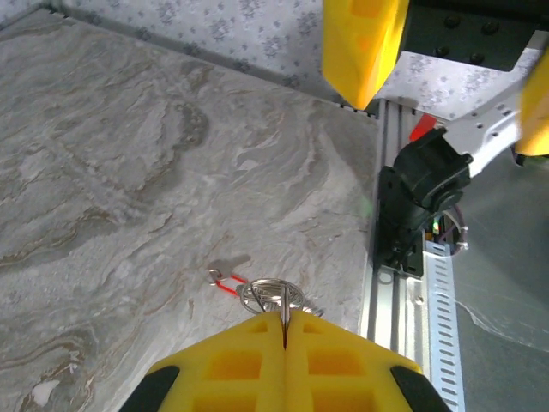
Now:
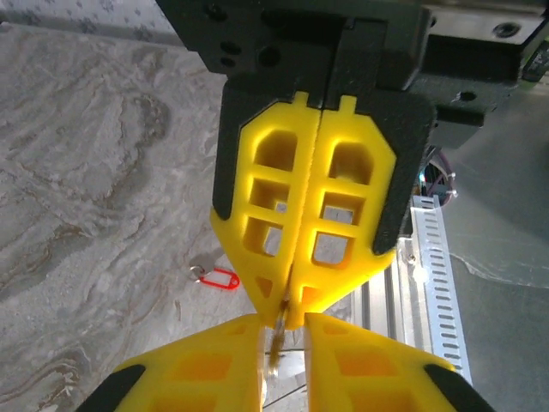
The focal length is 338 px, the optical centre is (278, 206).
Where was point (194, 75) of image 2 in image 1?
[236, 95]
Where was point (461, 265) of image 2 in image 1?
[466, 315]
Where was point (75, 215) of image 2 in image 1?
[106, 200]
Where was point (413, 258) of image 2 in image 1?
[420, 299]
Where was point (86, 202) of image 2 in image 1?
[118, 190]
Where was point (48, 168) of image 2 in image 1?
[87, 153]
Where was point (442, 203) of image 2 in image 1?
[452, 253]
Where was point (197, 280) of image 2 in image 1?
[213, 283]
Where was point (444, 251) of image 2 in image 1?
[451, 299]
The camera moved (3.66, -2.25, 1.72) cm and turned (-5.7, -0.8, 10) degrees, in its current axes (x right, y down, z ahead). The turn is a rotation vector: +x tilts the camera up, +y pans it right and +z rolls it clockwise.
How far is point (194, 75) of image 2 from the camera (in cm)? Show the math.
Same point in image 1: (236, 95)
Lens distortion: small
With the camera's turn undone = (236, 95) rotated by (5.7, 0.8, -10) degrees = (217, 66)
Shift in x = 217 - 194 = 23 px
Pixels from centre = 217 - 278 = -61 px
Depth = (focal length · move right - pixels from centre · move ahead) / shift = (338 · 3.66 - (-61) · 1.72) / 23 = (1237.08 - (-104.92)) / 23 = 1342 / 23 = 58.3 cm
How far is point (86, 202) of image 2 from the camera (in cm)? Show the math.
Same point in image 1: (118, 190)
Lens distortion: small
With the camera's turn undone = (118, 190) rotated by (5.7, 0.8, -10) degrees = (120, 184)
Shift in x = 120 - 86 = 34 px
Pixels from centre = 120 - 278 = -158 px
Depth = (focal length · move right - pixels from centre · move ahead) / shift = (338 · 3.66 - (-158) · 1.72) / 34 = (1237.08 - (-271.76)) / 34 = 1508.84 / 34 = 44.4 cm
